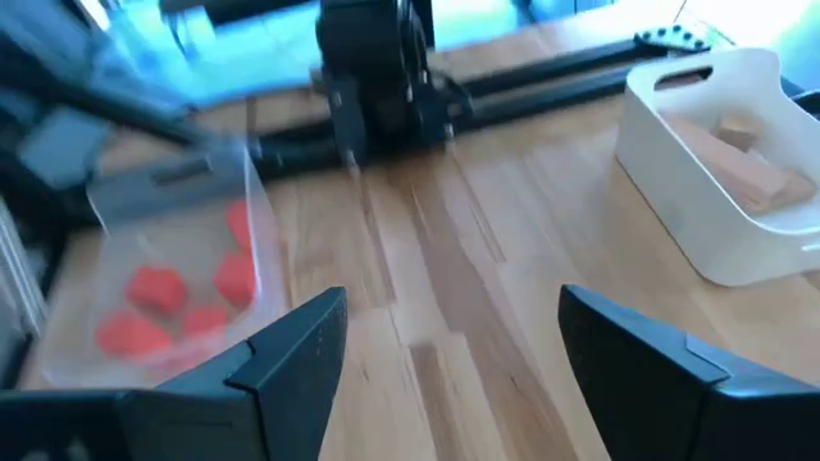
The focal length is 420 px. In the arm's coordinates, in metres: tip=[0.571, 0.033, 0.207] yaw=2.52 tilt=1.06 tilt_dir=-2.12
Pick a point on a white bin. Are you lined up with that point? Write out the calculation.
White bin: at (745, 249)
Spot straight below the gripper: below the image
Error right in the image ≈ 0.198 m
Error up in the image ≈ 0.117 m
Image right, in the arm's axes = (cos(yaw), sin(yaw)) = (cos(2.52), sin(2.52)) = (-0.813, 0.582)
Image up, in the arm's axes = (-sin(yaw), cos(yaw)) = (-0.582, -0.813)
Move = error right × image right + error up × image up = 0.198 × (-0.813, 0.582) + 0.117 × (-0.582, -0.813) = (-0.229, 0.020) m
New position = tip + move = (0.571, 0.033) + (-0.229, 0.020) = (0.342, 0.053) m
Length of the move = √((-0.229)² + 0.020²) = 0.230 m
Lined up (within 0.02 m)? 0.230 ≥ 0.02, so no
